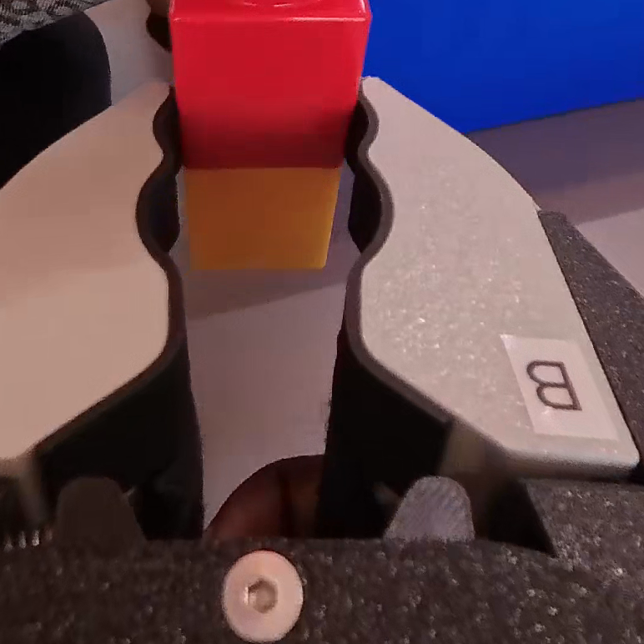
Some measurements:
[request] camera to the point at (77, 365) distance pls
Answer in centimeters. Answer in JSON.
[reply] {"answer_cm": 7.4}
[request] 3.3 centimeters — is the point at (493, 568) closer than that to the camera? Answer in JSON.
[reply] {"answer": false}
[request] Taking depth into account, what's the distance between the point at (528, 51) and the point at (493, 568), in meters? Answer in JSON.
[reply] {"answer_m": 0.233}
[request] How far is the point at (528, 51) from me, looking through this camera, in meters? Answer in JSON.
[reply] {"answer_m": 0.246}
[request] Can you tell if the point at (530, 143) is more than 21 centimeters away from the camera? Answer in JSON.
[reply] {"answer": true}
